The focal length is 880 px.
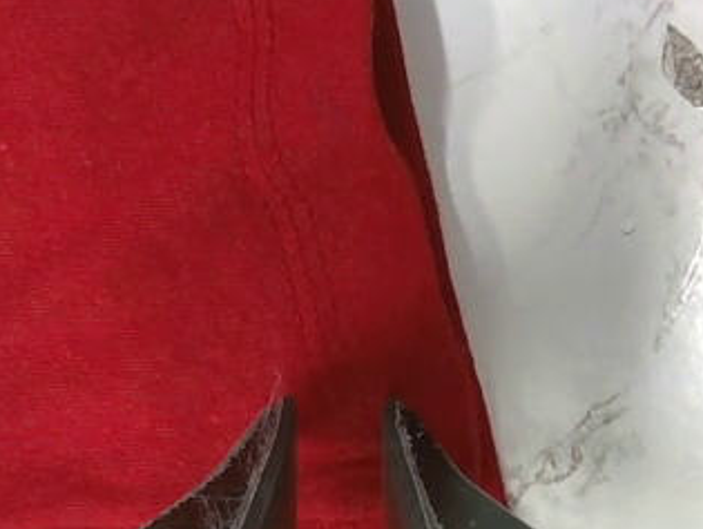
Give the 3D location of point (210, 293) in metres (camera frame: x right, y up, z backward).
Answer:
(-0.025, -0.005, -0.153)

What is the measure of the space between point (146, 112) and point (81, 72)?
14 mm

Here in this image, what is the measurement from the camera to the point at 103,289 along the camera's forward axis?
0.159 meters

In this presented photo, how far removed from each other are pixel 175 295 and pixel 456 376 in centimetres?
5.1

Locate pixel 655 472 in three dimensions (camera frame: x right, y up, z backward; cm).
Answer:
(5.1, -3.5, -14.5)

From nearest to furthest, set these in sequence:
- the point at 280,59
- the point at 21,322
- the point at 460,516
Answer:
the point at 460,516, the point at 280,59, the point at 21,322

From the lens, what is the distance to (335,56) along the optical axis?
137 millimetres

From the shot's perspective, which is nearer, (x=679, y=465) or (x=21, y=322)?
(x=679, y=465)

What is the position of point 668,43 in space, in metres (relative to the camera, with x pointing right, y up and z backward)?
(0.047, 0.033, -0.132)

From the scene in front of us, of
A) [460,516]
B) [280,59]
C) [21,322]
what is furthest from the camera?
[21,322]

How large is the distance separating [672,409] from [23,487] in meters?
0.124

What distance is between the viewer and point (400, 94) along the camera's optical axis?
0.142 m

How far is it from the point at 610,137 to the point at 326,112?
4.4 centimetres

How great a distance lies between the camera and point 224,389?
6.17 inches

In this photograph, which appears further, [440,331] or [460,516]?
[440,331]

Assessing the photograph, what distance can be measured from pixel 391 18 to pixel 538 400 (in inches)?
2.66

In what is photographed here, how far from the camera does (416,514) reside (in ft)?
0.341

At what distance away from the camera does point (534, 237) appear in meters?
0.143

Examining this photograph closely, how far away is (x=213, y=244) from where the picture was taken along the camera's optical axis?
0.150 metres

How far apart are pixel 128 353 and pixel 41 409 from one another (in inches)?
0.93

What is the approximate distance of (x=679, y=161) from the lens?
13.5cm

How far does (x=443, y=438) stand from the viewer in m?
0.149

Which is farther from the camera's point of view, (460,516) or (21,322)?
(21,322)
